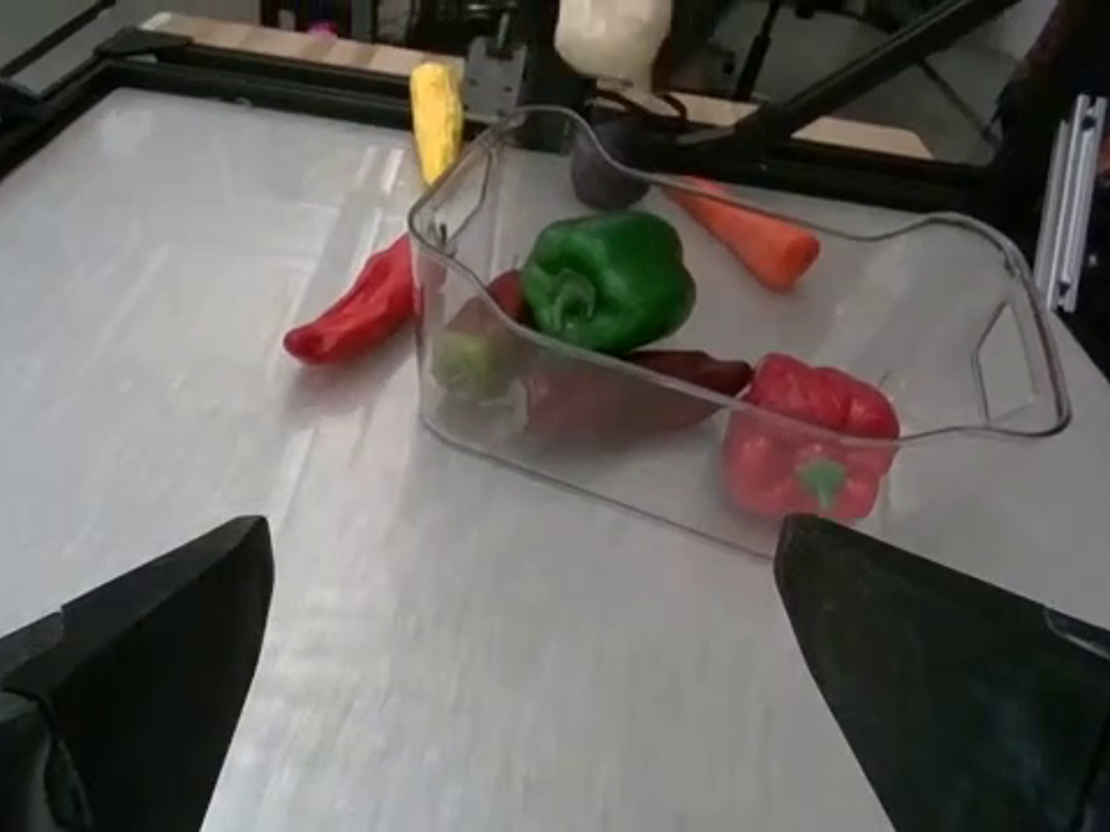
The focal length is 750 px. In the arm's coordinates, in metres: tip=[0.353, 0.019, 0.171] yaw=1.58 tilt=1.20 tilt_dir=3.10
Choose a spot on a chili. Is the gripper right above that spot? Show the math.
Chili: pixel (352, 310)
Spot straight below the gripper: below the image
Gap right in the image ≈ -0.047 m
Gap up in the image ≈ 0.256 m
Image right, in the arm's axes = (cos(yaw), sin(yaw)) = (cos(1.58), sin(1.58)) = (-0.009, 1.000)
Image up, in the arm's axes = (-sin(yaw), cos(yaw)) = (-1.000, -0.009)
Move = gap right × image right + gap up × image up = -0.047 × (-0.009, 1.000) + 0.256 × (-1.000, -0.009) = (-0.256, -0.049) m
Goal = tip + move = (0.353, 0.019) + (-0.256, -0.049) = (0.097, -0.030) m
Length of the move = √((-0.256)² + (-0.049)²) = 0.261 m
Lined up (within 0.02 m)? 0.261 ≥ 0.02, so no
